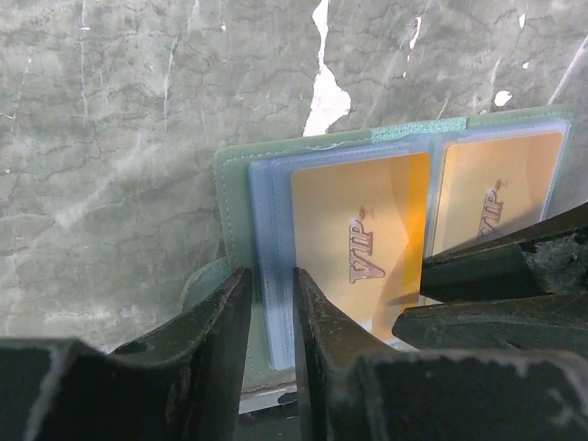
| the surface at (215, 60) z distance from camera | 12.3 cm. |
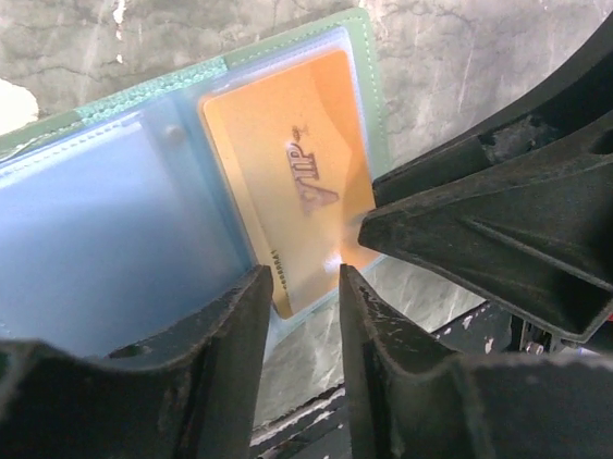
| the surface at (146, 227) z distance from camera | 12.0 cm. |
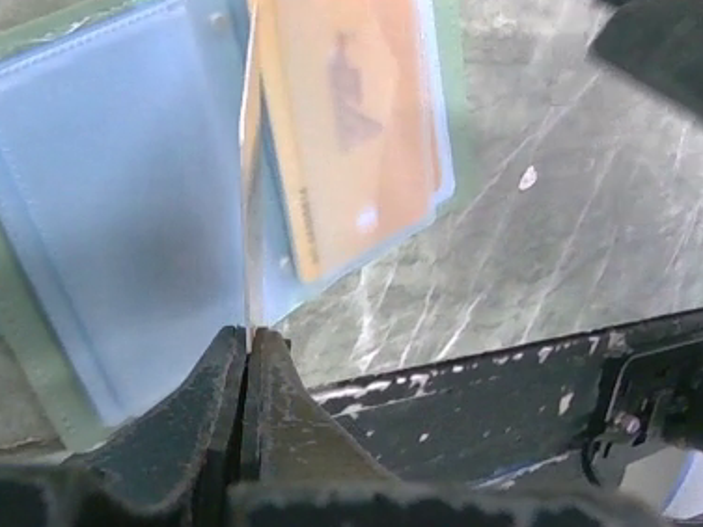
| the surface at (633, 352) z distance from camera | 37.8 cm. |
